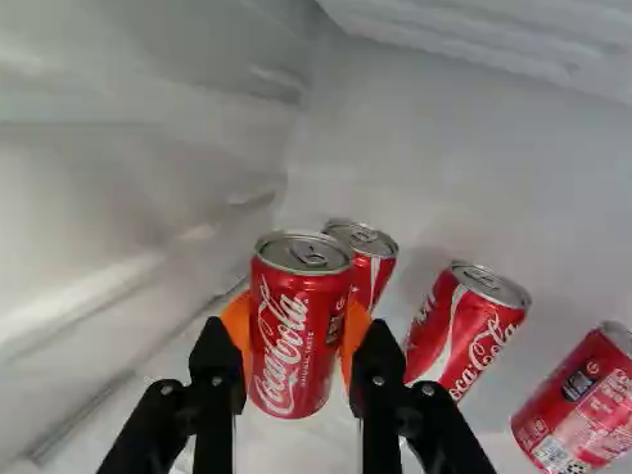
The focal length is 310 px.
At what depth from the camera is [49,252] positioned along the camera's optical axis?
0.107 meters

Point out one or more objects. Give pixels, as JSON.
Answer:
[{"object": "can", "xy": [290, 353]}]

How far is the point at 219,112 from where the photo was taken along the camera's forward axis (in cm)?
17.0

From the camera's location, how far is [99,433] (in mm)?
157

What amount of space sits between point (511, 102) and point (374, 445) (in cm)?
25.2

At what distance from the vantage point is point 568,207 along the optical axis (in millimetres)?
245

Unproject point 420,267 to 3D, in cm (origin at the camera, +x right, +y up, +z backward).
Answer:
(9.8, -3.0, -29.1)

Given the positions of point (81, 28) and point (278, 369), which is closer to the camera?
point (81, 28)

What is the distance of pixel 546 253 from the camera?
0.258m

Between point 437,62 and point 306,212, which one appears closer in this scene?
point 437,62

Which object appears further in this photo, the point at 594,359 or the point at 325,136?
the point at 325,136

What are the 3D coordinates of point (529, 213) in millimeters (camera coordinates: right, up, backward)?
(171, 18, -254)

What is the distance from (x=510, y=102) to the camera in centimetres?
23.8

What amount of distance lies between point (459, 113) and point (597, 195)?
11.9cm

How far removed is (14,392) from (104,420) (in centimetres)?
6.6

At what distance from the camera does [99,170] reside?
11.5cm

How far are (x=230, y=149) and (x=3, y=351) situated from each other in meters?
0.146

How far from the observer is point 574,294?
0.851 feet
